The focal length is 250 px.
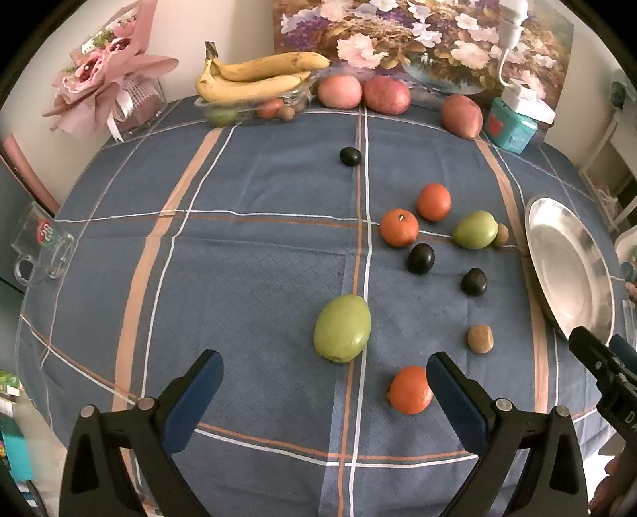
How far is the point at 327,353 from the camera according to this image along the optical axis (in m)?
0.161

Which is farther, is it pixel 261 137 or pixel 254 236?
pixel 261 137

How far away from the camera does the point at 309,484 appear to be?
0.461 ft

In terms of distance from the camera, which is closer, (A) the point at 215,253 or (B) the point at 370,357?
(B) the point at 370,357

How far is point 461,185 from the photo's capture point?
25.7cm

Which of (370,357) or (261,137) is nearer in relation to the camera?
(370,357)

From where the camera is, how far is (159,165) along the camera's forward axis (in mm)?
288

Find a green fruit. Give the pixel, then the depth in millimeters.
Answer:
[342, 328], 162 millimeters

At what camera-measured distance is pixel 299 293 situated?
20.6 cm

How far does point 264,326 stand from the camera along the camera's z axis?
0.195 m

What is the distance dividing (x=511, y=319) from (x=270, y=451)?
253 mm

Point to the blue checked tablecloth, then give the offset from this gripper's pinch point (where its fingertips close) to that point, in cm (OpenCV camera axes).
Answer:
[259,278], offset (-5.5, -3.5, 8.1)

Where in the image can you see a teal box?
(510, 125)

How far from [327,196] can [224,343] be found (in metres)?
0.176

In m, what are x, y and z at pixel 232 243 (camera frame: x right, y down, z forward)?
(-0.087, -0.035, 0.226)

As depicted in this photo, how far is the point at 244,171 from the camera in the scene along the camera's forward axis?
10.53 inches

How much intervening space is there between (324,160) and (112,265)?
0.293 meters

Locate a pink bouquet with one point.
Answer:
[104, 88]

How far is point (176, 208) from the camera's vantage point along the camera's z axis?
24.8 centimetres

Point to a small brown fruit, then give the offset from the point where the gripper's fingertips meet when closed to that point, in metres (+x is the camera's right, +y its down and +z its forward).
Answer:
(480, 338), offset (0.135, 0.016, 0.043)

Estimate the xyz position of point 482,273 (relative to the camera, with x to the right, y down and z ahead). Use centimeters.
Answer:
(15.1, -0.6, 19.6)

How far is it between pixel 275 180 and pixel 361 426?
259 millimetres
